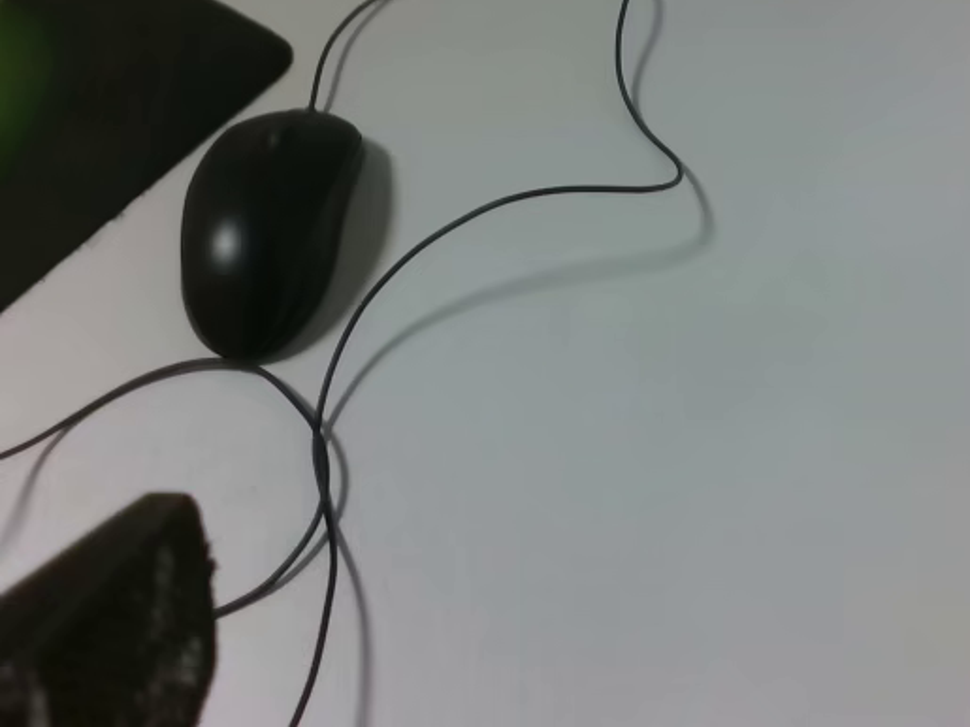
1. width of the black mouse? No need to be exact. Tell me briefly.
roughly 6 cm
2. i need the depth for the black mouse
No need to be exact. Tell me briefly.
44 cm or so.
